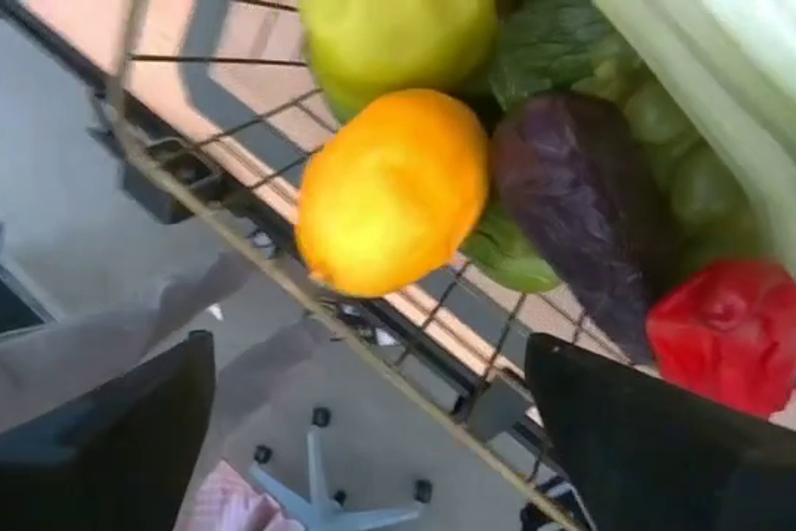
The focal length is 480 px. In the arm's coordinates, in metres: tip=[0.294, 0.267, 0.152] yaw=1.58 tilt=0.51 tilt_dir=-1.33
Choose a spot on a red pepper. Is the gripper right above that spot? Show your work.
Red pepper: at (730, 332)
Where the gripper would land: (441, 270)
Gap right in the picture ≈ 0.071 m
Gap up in the picture ≈ 0.002 m
Picture right, in the arm's axes = (cos(yaw), sin(yaw)) = (cos(1.58), sin(1.58)) = (-0.009, 1.000)
Picture up, in the arm's axes = (-sin(yaw), cos(yaw)) = (-1.000, -0.009)
Move = gap right * picture right + gap up * picture up = 0.071 * (-0.009, 1.000) + 0.002 * (-1.000, -0.009) = (-0.003, 0.071) m
New position = tip + move = (0.294, 0.267) + (-0.003, 0.071) = (0.291, 0.338) m
Length of the move = sqrt((-0.003)^2 + 0.071^2) = 0.071 m
Lined up (within 0.02 m)? 0.071 >= 0.02, so no
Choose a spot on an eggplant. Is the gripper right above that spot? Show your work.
Eggplant: at (578, 207)
Where the gripper would land: (441, 270)
Gap right in the picture ≈ 0.032 m
Gap up in the picture ≈ 0.023 m
Picture right, in the arm's axes = (cos(yaw), sin(yaw)) = (cos(1.58), sin(1.58)) = (-0.009, 1.000)
Picture up, in the arm's axes = (-sin(yaw), cos(yaw)) = (-1.000, -0.009)
Move = gap right * picture right + gap up * picture up = 0.032 * (-0.009, 1.000) + 0.023 * (-1.000, -0.009) = (-0.023, 0.032) m
New position = tip + move = (0.294, 0.267) + (-0.023, 0.032) = (0.271, 0.299) m
Length of the move = sqrt((-0.023)^2 + 0.032^2) = 0.039 m
Lined up (within 0.02 m)? 0.039 >= 0.02, so no
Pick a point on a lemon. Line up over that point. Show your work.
Lemon: at (391, 192)
Where the gripper would land: (441, 270)
Gap right in the picture ≈ -0.016 m
Gap up in the picture ≈ 0.023 m
Picture right, in the arm's axes = (cos(yaw), sin(yaw)) = (cos(1.58), sin(1.58)) = (-0.009, 1.000)
Picture up, in the arm's axes = (-sin(yaw), cos(yaw)) = (-1.000, -0.009)
Move = gap right * picture right + gap up * picture up = -0.016 * (-0.009, 1.000) + 0.023 * (-1.000, -0.009) = (-0.023, -0.016) m
New position = tip + move = (0.294, 0.267) + (-0.023, -0.016) = (0.271, 0.251) m
Length of the move = sqrt((-0.023)^2 + (-0.016)^2) = 0.028 m
Lined up already (within 0.02 m)? 0.028 >= 0.02, so no
